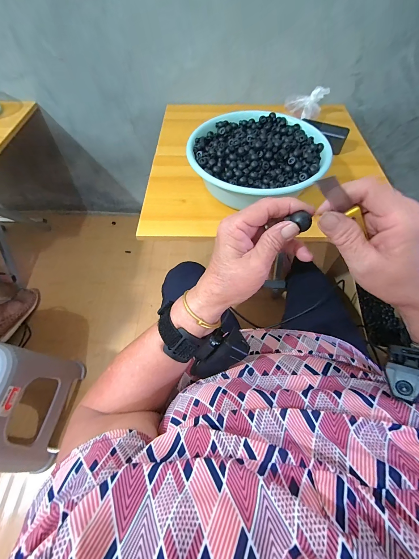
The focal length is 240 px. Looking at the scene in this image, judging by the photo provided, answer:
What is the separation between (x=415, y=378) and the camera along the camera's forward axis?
201mm

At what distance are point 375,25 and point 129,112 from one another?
72.6 cm

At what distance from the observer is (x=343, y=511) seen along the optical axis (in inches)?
5.39

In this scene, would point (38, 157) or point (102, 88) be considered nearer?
point (102, 88)

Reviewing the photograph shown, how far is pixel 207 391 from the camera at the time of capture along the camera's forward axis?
0.782ft

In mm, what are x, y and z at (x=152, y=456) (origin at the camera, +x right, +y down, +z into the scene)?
(-41, 125, 172)

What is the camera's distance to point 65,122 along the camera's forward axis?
84.4 cm

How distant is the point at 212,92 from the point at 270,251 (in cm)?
80.2

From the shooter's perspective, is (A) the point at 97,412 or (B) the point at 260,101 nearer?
(A) the point at 97,412

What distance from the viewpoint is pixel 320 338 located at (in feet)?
1.160

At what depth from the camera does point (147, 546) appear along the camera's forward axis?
0.127 meters

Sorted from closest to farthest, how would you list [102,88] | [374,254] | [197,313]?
1. [374,254]
2. [197,313]
3. [102,88]

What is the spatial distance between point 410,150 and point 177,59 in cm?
82.8

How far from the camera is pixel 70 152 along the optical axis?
3.121ft

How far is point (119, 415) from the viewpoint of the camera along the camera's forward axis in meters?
0.246

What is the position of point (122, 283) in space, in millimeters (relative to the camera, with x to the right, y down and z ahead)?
(-357, 16, 993)

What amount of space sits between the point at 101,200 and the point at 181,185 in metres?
0.716

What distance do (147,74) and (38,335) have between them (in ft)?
3.093

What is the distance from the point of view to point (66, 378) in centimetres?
73.9

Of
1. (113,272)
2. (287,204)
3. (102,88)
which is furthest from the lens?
(113,272)

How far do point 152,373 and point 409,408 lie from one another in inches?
8.94

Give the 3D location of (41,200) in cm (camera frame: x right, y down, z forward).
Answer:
(-80.1, -37.8, 116.2)

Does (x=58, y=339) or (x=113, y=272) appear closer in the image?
(x=58, y=339)
